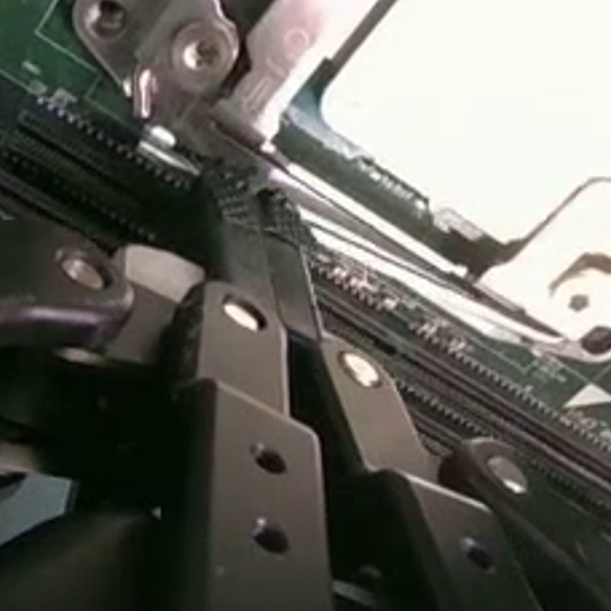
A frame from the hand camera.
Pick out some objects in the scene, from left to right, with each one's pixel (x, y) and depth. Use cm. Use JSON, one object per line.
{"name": "silver screw", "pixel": [76, 266], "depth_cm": 11.3}
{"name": "silver screw", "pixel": [205, 54], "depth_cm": 14.2}
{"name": "silver screw", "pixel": [507, 472], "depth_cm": 11.8}

